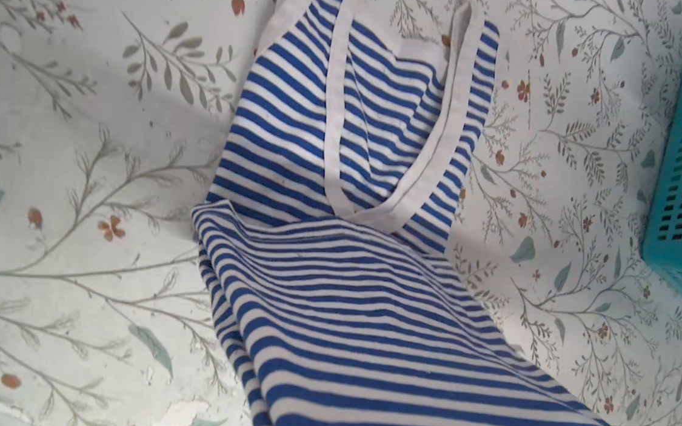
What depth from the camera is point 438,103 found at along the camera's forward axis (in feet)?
1.031

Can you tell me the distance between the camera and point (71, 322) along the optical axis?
0.178 meters

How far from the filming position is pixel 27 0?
0.182 metres

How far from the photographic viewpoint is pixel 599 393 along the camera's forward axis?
0.422 meters

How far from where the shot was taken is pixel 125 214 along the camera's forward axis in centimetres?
19.6

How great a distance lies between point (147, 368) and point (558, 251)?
0.357 metres

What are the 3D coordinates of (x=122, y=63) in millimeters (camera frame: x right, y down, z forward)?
(-110, -69, 202)

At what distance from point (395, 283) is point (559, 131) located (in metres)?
0.270

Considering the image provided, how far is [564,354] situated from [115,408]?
38.2 cm

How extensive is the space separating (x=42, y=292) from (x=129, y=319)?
0.040 m

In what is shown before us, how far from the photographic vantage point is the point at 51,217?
0.178 m

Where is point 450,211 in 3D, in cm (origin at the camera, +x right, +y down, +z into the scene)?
(7.5, 0.0, 30.5)

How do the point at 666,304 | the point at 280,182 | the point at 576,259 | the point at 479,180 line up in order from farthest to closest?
the point at 666,304
the point at 576,259
the point at 479,180
the point at 280,182

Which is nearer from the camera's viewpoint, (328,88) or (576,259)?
(328,88)

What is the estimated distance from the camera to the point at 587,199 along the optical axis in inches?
16.56

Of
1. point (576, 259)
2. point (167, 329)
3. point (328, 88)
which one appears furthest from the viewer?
point (576, 259)

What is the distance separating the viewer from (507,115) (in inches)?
14.19

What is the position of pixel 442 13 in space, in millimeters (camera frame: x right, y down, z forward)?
(70, -133, 326)

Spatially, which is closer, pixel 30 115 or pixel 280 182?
pixel 30 115

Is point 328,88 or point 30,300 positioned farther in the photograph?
point 328,88

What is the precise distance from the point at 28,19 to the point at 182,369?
17.3 centimetres

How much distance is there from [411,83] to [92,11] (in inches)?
7.75

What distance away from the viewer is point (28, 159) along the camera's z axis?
0.577 feet
